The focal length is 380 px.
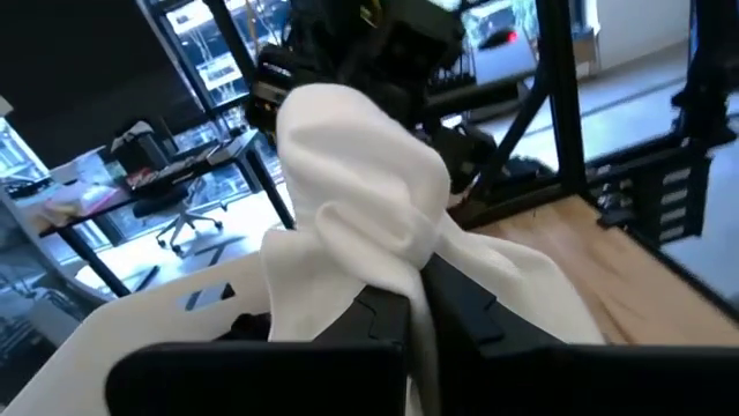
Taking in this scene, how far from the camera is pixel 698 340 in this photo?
0.42 meters

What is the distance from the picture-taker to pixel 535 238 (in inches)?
26.30

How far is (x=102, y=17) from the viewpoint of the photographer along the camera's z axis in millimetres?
2758

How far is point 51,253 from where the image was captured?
1.36 metres

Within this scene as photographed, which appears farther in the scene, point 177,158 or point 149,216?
point 149,216

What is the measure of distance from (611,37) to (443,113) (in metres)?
3.50

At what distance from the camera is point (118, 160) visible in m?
2.79

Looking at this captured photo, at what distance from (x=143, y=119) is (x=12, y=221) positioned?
7.274ft

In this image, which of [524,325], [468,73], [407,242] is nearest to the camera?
[524,325]

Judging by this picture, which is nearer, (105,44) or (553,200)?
(553,200)

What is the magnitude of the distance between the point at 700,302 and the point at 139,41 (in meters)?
3.55

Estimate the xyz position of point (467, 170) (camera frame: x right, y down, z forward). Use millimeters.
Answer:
(72, -32, 285)

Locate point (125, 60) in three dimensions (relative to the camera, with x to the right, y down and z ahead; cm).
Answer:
(-194.6, -119.3, 290.6)

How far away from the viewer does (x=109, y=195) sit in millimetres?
2249

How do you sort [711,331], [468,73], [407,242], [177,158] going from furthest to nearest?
[177,158] > [468,73] > [711,331] > [407,242]

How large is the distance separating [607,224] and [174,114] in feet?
11.06

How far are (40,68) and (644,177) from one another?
3981mm

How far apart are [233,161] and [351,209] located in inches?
80.71

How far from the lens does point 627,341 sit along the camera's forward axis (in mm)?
448

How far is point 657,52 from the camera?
11.668ft

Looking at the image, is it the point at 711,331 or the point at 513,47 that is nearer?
the point at 711,331

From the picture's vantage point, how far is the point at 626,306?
1.598ft

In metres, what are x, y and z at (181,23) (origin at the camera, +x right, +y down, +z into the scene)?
(-1.529, -1.511, 2.962)
